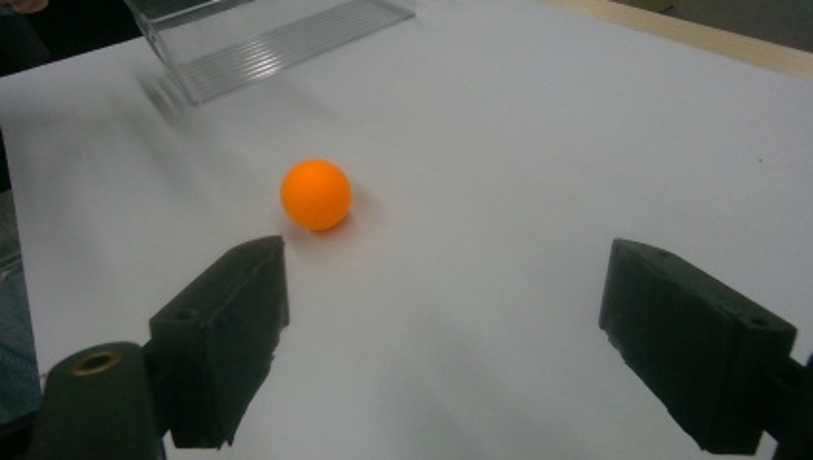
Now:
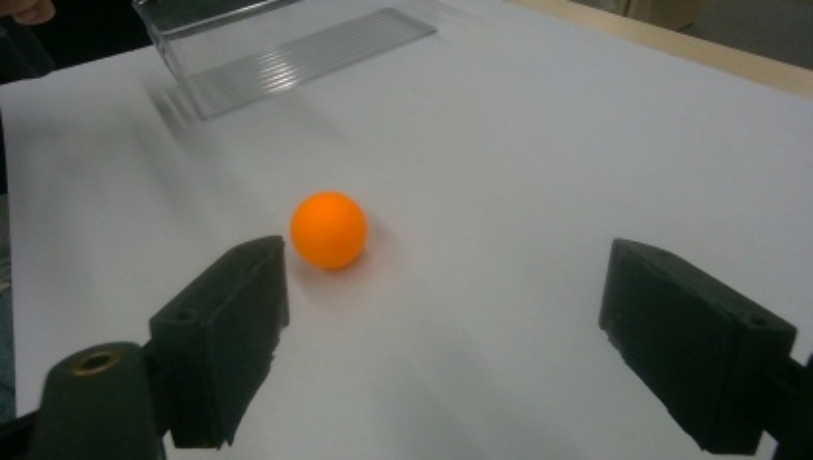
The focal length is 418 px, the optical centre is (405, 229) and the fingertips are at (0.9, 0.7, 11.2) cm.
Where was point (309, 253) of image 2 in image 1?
[298, 216]
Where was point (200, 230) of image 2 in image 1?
[197, 205]
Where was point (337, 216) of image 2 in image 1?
[324, 181]
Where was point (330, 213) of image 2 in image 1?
[318, 179]
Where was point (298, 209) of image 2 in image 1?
[287, 175]
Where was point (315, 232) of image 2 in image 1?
[303, 197]
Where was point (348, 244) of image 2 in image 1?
[334, 208]
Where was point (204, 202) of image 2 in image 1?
[200, 179]
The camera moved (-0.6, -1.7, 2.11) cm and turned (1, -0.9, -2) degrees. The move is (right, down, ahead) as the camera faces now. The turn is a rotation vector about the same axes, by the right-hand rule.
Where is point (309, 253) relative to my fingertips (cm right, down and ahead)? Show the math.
Same point in image 1: (298, 216)
Lens distortion: small
Corrected for the turn = (298, 216) rotated by (-1, 0.9, 2) degrees = (305, 220)
Parallax in y = 220 - 253 = -33 px
Pixels from centre = 220 - 229 = -9 px
Depth = (focal length * move down - pixels from centre * move ahead) / parallax = (418 * (-1.7) - (-9) * 2.11) / (-33) = (-710.6 - (-18.99)) / (-33) = -691.61 / (-33) = 21.0 cm
Right of the camera = (x - centre x) * depth / focal length = (309 - 405) * 21.0 / 418 = -4.8 cm
Down from the camera = (y - centre y) * depth / focal length = (253 - 229) * 21.0 / 418 = 1.2 cm
From the fingertips = (right, down, depth) - fingertips = (-4.8, 1.2, 21.0) - (0.9, 0.7, 11.2) = (-5.7, 0.5, 9.8) cm
Is that point where the fingertips would close? no
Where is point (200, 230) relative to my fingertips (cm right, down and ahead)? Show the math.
Same point in image 1: (197, 205)
Lens distortion: small
Corrected for the turn = (197, 205) rotated by (-1, 0.9, 2) degrees = (206, 205)
Parallax in y = 205 - 230 = -25 px
Pixels from centre = 205 - 229 = -24 px
Depth = (focal length * move down - pixels from centre * move ahead) / parallax = (418 * (-1.7) - (-24) * 2.11) / (-25) = (-710.6 - (-50.64)) / (-25) = -659.96 / (-25) = 26.4 cm
Right of the camera = (x - centre x) * depth / focal length = (200 - 405) * 26.4 / 418 = -12.9 cm
Down from the camera = (y - centre y) * depth / focal length = (230 - 229) * 26.4 / 418 = 0.1 cm
From the fingertips = (right, down, depth) - fingertips = (-12.9, 0.1, 26.4) - (0.9, 0.7, 11.2) = (-13.8, -0.6, 15.2) cm
Is that point where the fingertips would close? no
